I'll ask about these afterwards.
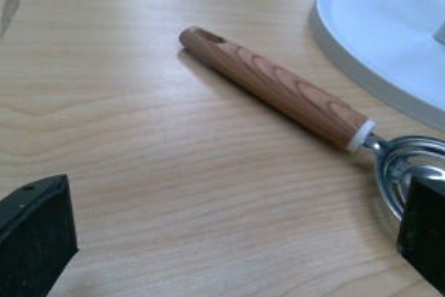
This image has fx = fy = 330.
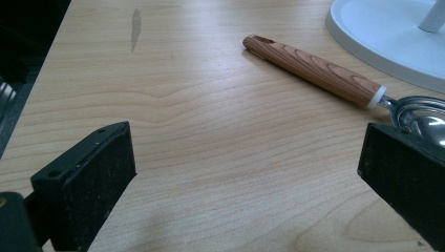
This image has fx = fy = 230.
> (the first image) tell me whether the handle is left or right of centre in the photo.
right
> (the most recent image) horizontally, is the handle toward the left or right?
right
